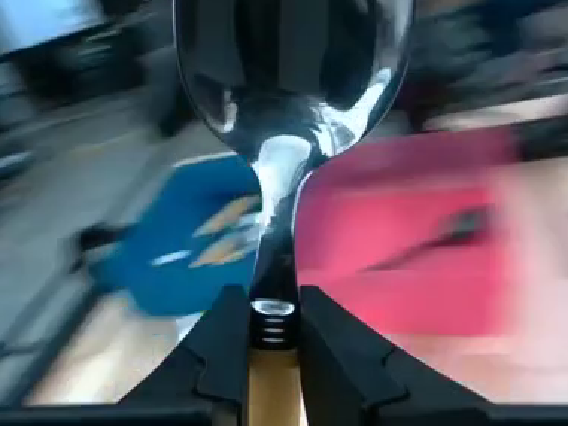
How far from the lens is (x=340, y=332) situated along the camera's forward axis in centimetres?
8.2

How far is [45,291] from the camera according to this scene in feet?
7.34

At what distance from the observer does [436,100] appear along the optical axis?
1.945 ft

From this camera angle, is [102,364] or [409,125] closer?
[102,364]

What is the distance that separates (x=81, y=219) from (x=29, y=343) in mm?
1120

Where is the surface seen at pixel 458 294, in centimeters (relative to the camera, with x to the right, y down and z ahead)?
(12.4, 5.9, 36.3)

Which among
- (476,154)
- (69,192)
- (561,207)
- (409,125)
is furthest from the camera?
(69,192)

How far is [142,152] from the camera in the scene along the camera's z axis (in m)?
3.65

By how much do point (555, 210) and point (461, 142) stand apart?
4.58 inches

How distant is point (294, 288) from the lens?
0.10 metres

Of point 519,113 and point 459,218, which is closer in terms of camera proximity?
point 459,218

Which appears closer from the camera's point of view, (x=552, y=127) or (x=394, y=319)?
(x=394, y=319)

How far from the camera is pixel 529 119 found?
648mm

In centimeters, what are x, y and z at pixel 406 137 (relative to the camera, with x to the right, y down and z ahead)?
(13.6, -8.5, 57.1)

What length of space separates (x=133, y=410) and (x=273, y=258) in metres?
0.07

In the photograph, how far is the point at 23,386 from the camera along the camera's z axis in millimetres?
425

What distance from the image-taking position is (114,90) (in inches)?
189.01

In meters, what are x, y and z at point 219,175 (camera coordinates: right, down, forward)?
(-0.091, -0.052, 0.667)

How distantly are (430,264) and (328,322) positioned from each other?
40.2 cm

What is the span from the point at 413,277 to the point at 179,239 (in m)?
0.33

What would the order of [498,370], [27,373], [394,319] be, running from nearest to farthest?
[498,370] < [394,319] < [27,373]

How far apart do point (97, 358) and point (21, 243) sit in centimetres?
274.6

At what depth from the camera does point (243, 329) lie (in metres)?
0.08
